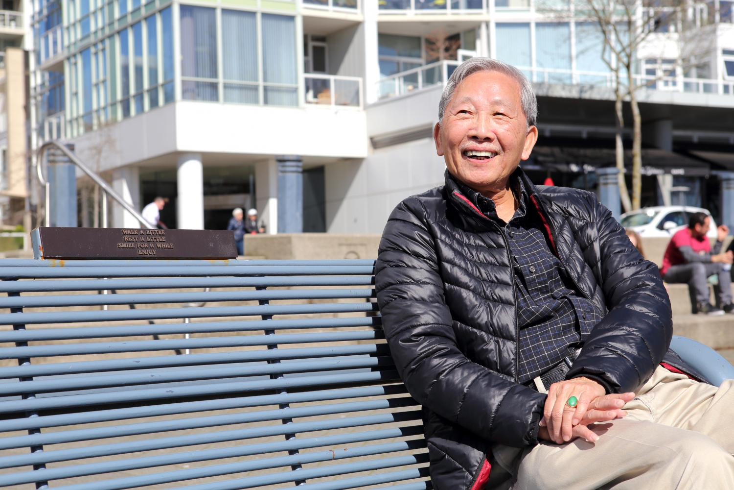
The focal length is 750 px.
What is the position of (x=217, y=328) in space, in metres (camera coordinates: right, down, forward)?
(-0.46, 0.26, 2.32)

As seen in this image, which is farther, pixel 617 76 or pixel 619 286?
pixel 617 76

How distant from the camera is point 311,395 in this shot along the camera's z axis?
242 centimetres

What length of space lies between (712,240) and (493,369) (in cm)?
1814

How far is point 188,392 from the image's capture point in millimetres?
2213

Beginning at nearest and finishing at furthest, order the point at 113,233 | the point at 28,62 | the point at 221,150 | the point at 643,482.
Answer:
the point at 643,482
the point at 113,233
the point at 221,150
the point at 28,62

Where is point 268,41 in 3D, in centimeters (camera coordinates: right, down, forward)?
(-330, -684, 2514)

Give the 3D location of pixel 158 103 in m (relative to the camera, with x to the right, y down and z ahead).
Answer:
(-6.92, -4.71, 24.84)

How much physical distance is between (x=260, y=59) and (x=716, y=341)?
1975 centimetres

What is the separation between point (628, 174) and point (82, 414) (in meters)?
30.1

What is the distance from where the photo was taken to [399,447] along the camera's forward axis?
2516mm

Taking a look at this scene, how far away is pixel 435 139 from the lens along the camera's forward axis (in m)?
3.00

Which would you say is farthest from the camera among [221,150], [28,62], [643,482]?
[28,62]

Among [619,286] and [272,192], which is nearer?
[619,286]

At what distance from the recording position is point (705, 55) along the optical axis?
90.2 feet

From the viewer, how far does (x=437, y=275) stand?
8.02ft

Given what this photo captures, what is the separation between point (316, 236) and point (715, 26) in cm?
2306

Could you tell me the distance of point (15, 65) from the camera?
43625 mm

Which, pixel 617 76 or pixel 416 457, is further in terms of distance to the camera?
pixel 617 76

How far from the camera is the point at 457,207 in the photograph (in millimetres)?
2545

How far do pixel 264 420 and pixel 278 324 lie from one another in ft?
1.08

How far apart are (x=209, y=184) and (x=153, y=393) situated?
27568 millimetres

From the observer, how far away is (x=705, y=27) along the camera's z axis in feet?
91.0
